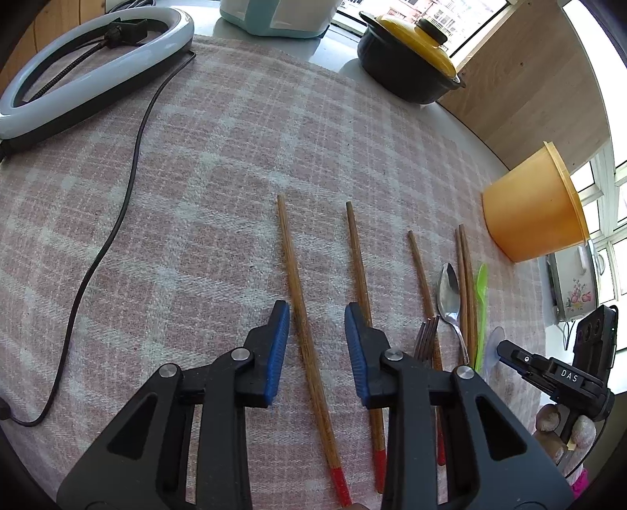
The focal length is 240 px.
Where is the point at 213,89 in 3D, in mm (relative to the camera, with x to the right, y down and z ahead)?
(-84, -131, 156)

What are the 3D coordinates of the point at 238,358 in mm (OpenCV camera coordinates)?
(-26, 38, 74)

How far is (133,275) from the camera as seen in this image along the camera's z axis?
0.326 feet

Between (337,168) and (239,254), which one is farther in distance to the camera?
(337,168)

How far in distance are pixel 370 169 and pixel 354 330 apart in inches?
5.69

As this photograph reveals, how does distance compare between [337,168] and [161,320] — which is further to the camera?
[337,168]

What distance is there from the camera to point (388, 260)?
0.17m

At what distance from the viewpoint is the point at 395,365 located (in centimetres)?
6.9

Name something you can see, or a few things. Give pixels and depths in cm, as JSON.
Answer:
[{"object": "worktop", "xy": [220, 165], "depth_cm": 13.9}]

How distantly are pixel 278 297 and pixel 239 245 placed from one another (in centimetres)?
3.6

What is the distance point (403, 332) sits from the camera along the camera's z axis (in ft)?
0.51

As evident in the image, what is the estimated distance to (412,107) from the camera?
0.29 meters

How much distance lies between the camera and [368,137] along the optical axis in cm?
20.8

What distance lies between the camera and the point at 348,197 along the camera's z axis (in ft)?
0.57

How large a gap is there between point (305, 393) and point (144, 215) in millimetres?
135

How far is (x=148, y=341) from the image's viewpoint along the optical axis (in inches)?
3.68

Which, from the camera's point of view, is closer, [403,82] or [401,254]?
[401,254]

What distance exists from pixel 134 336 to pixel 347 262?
134 mm
